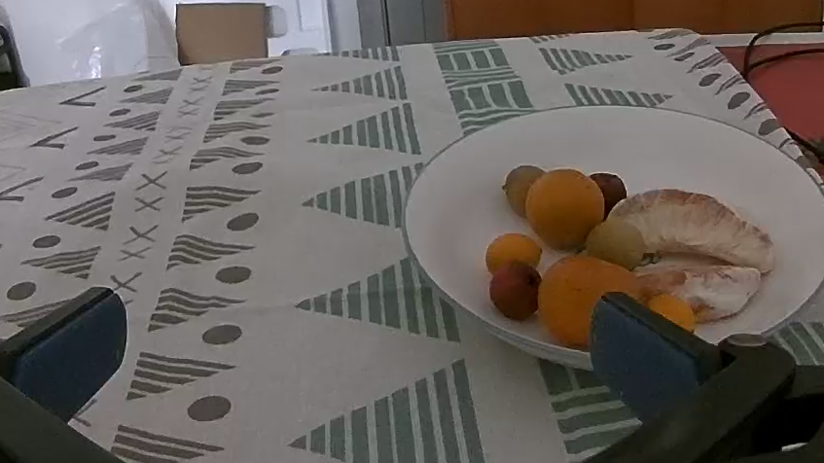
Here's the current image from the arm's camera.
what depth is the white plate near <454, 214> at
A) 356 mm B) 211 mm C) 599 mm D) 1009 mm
A
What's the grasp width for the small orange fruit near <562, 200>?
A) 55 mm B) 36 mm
B
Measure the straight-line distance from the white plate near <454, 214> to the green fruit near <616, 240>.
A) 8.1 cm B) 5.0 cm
A
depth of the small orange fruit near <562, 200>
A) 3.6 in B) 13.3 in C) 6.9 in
B
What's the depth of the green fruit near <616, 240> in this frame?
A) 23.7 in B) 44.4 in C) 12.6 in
C
